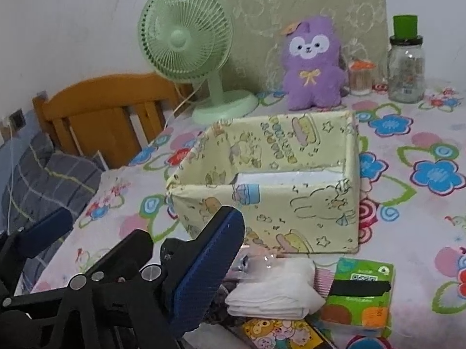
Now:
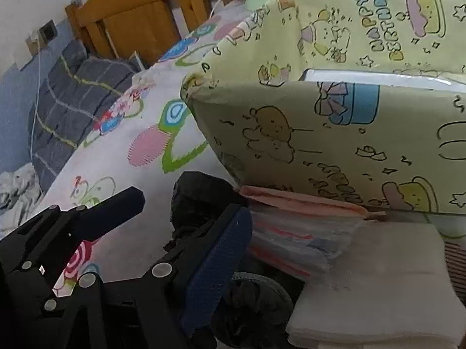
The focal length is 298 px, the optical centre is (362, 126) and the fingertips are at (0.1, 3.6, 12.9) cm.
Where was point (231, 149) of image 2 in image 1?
[193, 222]
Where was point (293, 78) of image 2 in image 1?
[229, 180]
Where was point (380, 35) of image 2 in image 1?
[280, 148]
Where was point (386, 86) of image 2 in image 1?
[262, 184]
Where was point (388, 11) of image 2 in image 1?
[282, 132]
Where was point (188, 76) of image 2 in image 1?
[168, 182]
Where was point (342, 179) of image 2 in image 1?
[254, 235]
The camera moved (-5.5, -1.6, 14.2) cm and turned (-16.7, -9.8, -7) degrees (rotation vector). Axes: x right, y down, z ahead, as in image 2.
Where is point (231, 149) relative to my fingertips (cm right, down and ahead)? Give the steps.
Same point in image 1: (193, 222)
Lens distortion: too large to triangulate
Depth by eye: about 16.6 cm
Right of the camera: about -7.9 cm
Down from the camera: about 1.4 cm
From the fingertips = (right, down, depth) - fingertips = (-7.9, 1.4, 16.6) - (0.1, 3.6, 12.9) = (-8.0, -2.2, 3.7) cm
If I closed now, would that point be between the fingertips? no
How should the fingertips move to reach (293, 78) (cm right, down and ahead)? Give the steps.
Same point in image 1: (229, 180)
Lens distortion: too large to triangulate
Depth by eye: about 27.1 cm
Right of the camera = (x - centre x) * depth / focal length = (293 - 362) * 27.1 / 298 = -6.3 cm
Down from the camera = (y - centre y) * depth / focal length = (78 - 126) * 27.1 / 298 = -4.4 cm
From the fingertips = (right, down, depth) - fingertips = (-6.3, -4.4, 27.1) - (0.1, 3.6, 12.9) = (-6.4, -8.0, 14.2) cm
If I closed now, would that point be between the fingertips? no
